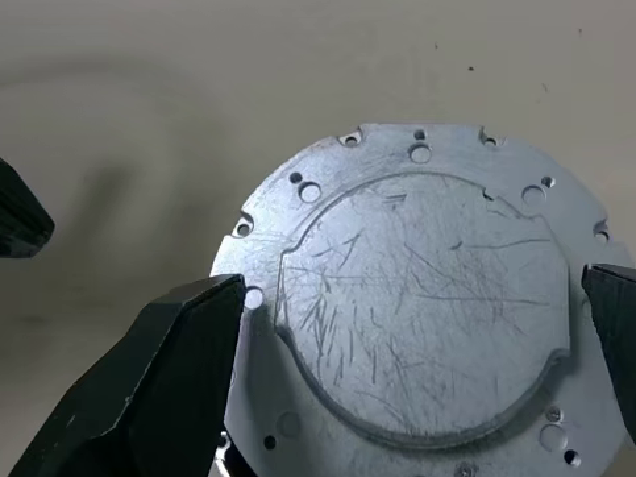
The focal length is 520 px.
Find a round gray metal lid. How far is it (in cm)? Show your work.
Position in the image: (411, 257)
Edges: (243, 326), (597, 339)
Size in pixels = √((597 - 243)² + (339 - 326)²) = 354 px
Physical size ≈ 6.7 cm
Distance from the camera = focal length × physical size / size in pixels = 520 × 6.7 / 354 = 9.8 cm
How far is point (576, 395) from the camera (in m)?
0.091
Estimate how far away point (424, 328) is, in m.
0.094
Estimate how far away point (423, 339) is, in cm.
9.3
